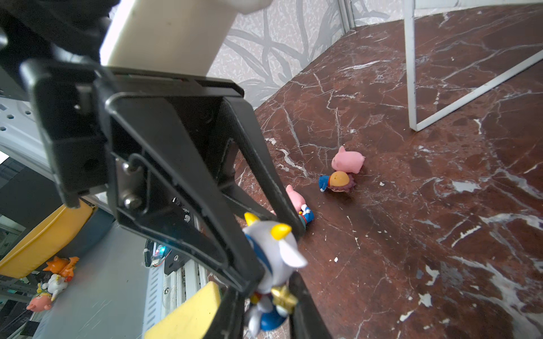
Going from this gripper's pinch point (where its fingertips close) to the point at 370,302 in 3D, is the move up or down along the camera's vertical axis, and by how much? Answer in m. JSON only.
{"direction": "down", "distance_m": 0.073}

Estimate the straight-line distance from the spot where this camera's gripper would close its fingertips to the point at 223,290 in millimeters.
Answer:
229

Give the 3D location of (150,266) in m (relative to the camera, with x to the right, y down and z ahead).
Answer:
(-0.239, 0.189, 0.401)

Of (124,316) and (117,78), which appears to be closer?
(117,78)

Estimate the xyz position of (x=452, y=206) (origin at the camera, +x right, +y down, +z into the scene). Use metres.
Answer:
(0.201, 0.036, 0.204)

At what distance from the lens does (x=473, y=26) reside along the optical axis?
0.36 m

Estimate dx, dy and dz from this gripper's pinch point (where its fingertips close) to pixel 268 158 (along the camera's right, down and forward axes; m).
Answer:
(0.003, -0.057, 0.010)

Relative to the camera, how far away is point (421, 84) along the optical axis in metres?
0.34

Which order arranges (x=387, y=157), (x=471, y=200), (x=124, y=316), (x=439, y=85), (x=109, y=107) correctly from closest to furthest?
(x=109, y=107) → (x=471, y=200) → (x=387, y=157) → (x=439, y=85) → (x=124, y=316)

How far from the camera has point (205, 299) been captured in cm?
26.2

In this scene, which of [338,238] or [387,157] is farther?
[387,157]

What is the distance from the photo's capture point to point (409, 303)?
176 millimetres

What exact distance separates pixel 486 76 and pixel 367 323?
1.185ft

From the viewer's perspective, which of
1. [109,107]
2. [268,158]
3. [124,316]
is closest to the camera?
[109,107]

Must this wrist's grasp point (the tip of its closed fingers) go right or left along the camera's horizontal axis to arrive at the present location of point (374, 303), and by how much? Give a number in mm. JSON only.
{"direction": "right", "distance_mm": 110}

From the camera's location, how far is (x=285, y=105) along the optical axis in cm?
55.3

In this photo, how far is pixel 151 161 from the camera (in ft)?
0.24

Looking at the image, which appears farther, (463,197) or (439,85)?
(439,85)

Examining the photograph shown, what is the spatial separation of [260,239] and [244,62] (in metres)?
0.67

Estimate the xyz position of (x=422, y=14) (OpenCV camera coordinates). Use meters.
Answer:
(0.395, -0.364, 0.476)

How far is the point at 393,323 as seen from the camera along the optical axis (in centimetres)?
17.3

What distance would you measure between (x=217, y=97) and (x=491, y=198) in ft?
0.90

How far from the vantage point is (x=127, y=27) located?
0.08m

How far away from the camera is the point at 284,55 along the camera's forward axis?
0.67m

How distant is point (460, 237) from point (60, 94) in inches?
11.88

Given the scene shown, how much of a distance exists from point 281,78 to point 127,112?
2.328 feet

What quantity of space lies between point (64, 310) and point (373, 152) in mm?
770
